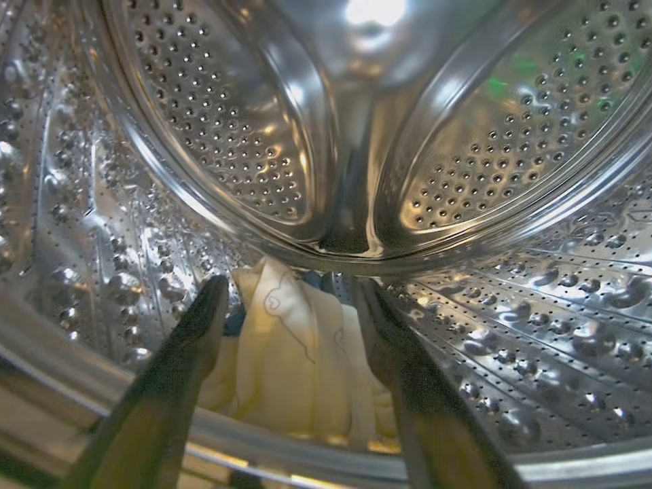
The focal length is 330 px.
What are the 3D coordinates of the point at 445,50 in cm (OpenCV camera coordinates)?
(10.2, -16.4, 28.6)

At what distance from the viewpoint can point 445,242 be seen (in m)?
0.393

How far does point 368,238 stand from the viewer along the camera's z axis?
39.3 cm

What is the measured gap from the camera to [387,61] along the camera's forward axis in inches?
11.42

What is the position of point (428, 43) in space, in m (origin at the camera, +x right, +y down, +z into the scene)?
(0.087, -0.169, 0.283)

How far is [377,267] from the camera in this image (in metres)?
0.398

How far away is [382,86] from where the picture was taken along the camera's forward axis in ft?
0.977

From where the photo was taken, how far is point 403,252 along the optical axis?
404 millimetres

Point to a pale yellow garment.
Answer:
(299, 360)

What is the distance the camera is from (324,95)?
0.302 metres

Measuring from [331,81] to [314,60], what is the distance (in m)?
0.024

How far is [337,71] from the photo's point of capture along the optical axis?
0.296 meters
